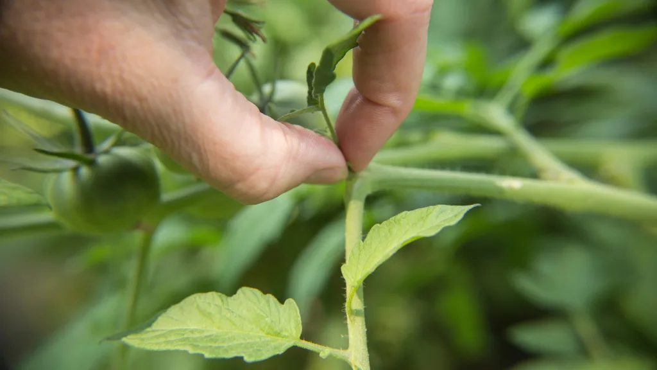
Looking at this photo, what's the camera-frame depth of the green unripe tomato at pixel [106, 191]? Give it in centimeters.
26.9 cm
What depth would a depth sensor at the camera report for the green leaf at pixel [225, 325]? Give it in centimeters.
21.8 cm
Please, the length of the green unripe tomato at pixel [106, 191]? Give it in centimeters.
4.3 cm
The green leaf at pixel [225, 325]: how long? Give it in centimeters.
5.5 cm
